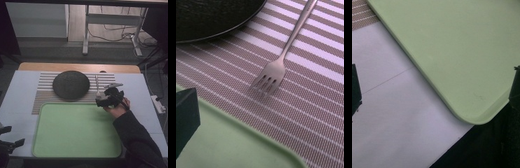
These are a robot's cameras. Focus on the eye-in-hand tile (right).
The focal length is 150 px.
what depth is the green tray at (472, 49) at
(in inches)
9.6
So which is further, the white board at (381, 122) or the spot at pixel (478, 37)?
spot at pixel (478, 37)
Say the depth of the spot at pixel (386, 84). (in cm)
17.9
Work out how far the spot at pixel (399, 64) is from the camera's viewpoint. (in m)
0.197
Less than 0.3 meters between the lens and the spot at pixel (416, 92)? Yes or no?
yes
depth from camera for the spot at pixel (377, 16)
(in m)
0.220
